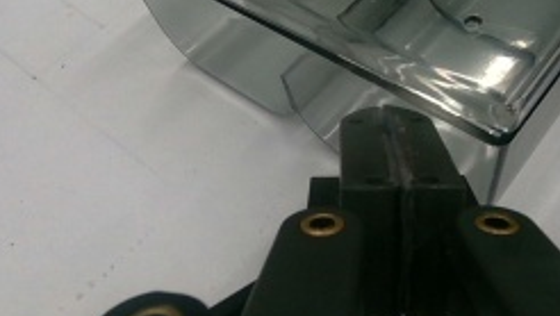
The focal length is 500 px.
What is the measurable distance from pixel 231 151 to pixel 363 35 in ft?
0.214

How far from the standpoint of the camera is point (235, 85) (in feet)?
0.532

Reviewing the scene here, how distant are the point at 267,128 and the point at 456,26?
0.228 feet

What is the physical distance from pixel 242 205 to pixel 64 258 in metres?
0.051

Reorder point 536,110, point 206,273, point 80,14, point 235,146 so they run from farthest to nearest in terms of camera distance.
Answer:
1. point 80,14
2. point 235,146
3. point 206,273
4. point 536,110

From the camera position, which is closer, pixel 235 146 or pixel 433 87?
pixel 433 87

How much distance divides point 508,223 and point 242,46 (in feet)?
0.277

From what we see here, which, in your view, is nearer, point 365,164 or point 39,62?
point 365,164

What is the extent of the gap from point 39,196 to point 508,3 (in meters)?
0.160

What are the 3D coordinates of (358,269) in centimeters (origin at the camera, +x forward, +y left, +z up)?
(6.6, -1.1, -1.5)

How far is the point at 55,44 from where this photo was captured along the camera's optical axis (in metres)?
0.198

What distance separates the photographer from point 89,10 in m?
0.205

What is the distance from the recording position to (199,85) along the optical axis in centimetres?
17.1

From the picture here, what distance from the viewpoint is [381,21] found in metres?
0.152

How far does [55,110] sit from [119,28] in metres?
0.039

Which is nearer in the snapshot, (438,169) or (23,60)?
(438,169)

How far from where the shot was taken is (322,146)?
146 millimetres

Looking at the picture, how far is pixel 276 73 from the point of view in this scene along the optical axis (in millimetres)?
130

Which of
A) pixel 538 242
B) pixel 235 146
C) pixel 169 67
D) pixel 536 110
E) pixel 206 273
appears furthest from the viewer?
pixel 169 67

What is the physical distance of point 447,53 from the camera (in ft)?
0.497

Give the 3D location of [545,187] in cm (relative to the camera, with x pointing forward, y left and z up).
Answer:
(12.3, -7.0, -0.8)

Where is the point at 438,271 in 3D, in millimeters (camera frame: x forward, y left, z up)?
(80, -27, -19)

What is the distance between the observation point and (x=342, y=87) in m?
0.106
